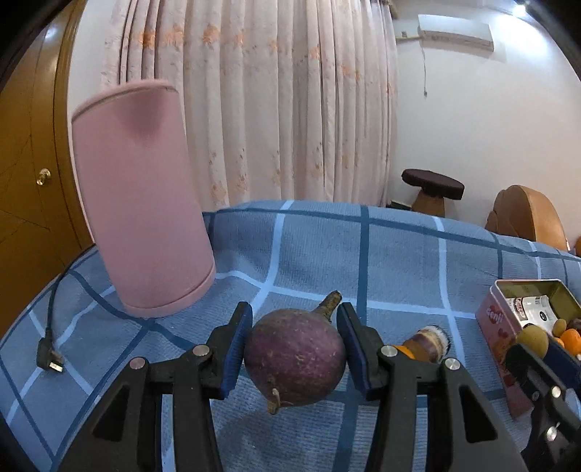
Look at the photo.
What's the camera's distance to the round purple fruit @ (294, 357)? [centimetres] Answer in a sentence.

From the viewpoint of this photo, the round purple fruit @ (294, 357) is 7.9 centimetres away.

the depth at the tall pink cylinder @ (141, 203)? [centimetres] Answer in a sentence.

The depth of the tall pink cylinder @ (141, 203) is 15.7 centimetres.

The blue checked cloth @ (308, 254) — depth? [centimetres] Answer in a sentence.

The depth of the blue checked cloth @ (308, 254) is 26.0 centimetres.

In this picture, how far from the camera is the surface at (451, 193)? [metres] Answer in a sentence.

The estimated depth of the surface at (451, 193) from the camera is 1.531 metres.

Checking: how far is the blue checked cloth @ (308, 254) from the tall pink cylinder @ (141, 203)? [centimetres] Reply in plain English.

Straight-line distance, the blue checked cloth @ (308, 254) to the tall pink cylinder @ (141, 203): 18.6 centimetres.

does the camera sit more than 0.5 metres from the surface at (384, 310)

No

